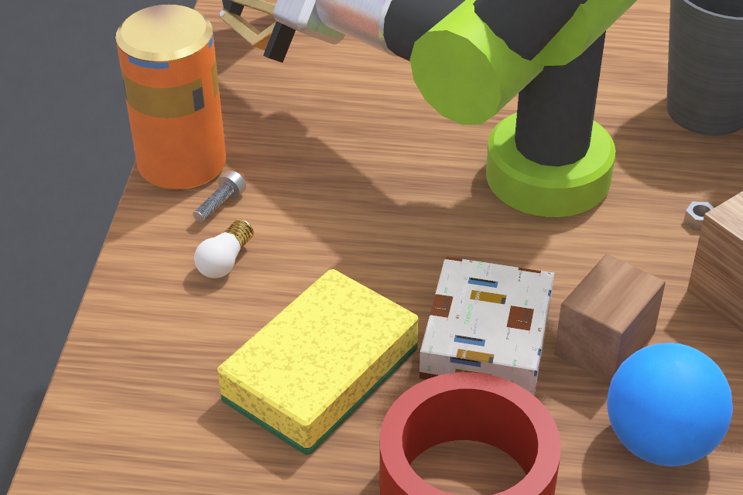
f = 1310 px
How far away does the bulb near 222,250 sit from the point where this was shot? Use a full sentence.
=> Measured from the camera, the bulb near 222,250 is 879 millimeters away.
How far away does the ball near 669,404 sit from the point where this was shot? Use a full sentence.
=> Measured from the camera, the ball near 669,404 is 733 millimeters away.
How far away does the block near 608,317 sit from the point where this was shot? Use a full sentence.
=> Measured from the camera, the block near 608,317 is 801 millimeters away.
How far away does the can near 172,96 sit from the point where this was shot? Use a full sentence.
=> Measured from the camera, the can near 172,96 is 898 millimeters away.
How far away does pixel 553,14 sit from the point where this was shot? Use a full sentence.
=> Measured from the camera, pixel 553,14 is 809 millimeters away.
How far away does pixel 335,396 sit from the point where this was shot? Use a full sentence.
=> Measured from the camera, pixel 335,396 is 781 millimeters away.
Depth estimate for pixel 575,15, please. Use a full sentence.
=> Seen from the camera, pixel 575,15 lies at a depth of 817 millimeters.
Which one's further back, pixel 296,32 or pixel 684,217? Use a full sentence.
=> Between pixel 296,32 and pixel 684,217, the object deeper in the scene is pixel 296,32.
